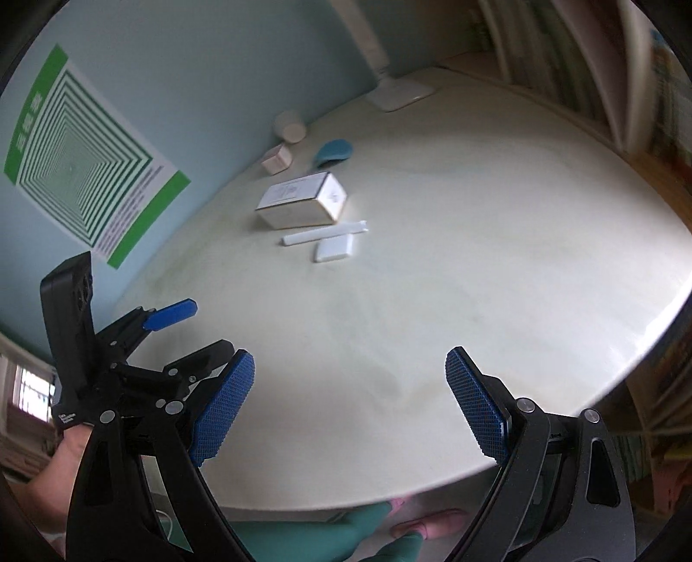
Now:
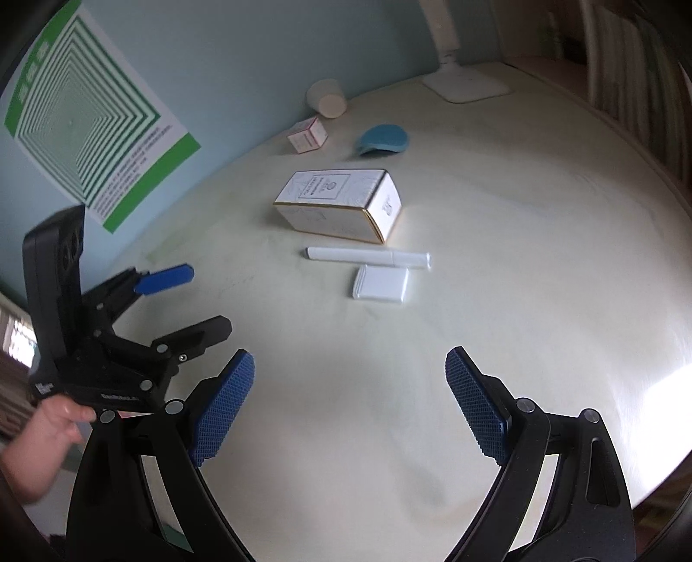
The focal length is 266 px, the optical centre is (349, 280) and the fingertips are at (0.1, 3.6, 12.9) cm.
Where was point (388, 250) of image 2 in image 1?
[337, 225]
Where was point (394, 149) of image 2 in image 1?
[341, 158]
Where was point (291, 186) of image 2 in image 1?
[267, 196]
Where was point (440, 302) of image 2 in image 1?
[375, 250]
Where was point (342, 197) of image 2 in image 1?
[300, 194]
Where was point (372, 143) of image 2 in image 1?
[325, 156]
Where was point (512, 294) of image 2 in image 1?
[429, 234]
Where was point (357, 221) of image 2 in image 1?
[313, 209]
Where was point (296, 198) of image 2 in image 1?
[271, 202]
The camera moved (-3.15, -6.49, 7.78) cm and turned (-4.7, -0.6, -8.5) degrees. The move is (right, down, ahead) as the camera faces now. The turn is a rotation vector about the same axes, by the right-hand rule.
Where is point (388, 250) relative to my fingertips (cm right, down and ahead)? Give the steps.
Same point in image 1: (337, 225)
Lens distortion: small
Without the rotation = (337, 225) rotated by (4.7, 0.6, 8.5) degrees = (350, 201)
Disparity in y = 201 - 250 = -49 px
Pixels from centre = 201 - 280 = -79 px
Depth = (focal length × move down - pixels from centre × move ahead) / disparity = (266 × (-6.49) - (-79) × 7.78) / (-49) = (-1726.34 - (-614.62)) / (-49) = -1111.72 / (-49) = 22.7 cm
Right of the camera = (x - centre x) × depth / focal length = (388 - 349) × 22.7 / 266 = 3.3 cm
Down from the camera = (y - centre y) × depth / focal length = (250 - 280) × 22.7 / 266 = -2.6 cm
From the fingertips = (right, down, depth) - fingertips = (3.3, -2.6, 22.7) - (0.1, 3.6, 12.9) = (3.2, -6.2, 9.8) cm
Would closing now pinch that exact spot? no
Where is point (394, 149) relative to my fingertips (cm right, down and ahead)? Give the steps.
Same point in image 1: (341, 158)
Lens distortion: too large to triangulate
Estimated depth ≈ 28.5 cm
Right of the camera ≈ 5.4 cm
Down from the camera ≈ -15.6 cm
From the fingertips = (right, down, depth) - fingertips = (5.4, -15.6, 28.5) - (0.1, 3.6, 12.9) = (5.3, -19.2, 15.6) cm
Would closing now pinch that exact spot? no
